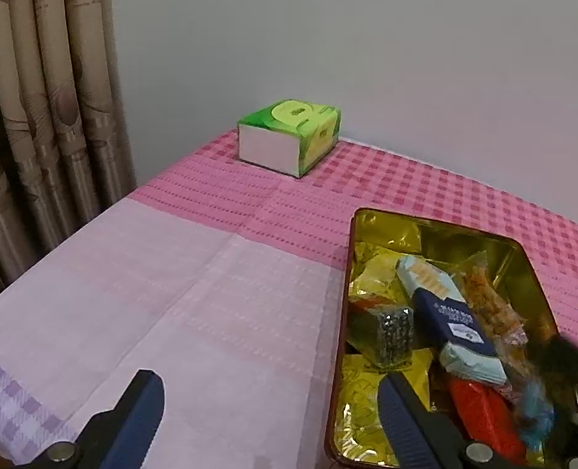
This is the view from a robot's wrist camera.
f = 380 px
**Question:** Is point column 212, row 66 farther from the camera than point column 289, row 336?
(A) No
(B) Yes
**Answer:** B

**Question:** Is point column 13, row 431 farther from the camera than point column 497, row 14?
(A) No
(B) Yes
**Answer:** A

**Question:** Is point column 171, row 78 farther from the camera than point column 431, row 147?
(A) No
(B) Yes
**Answer:** B

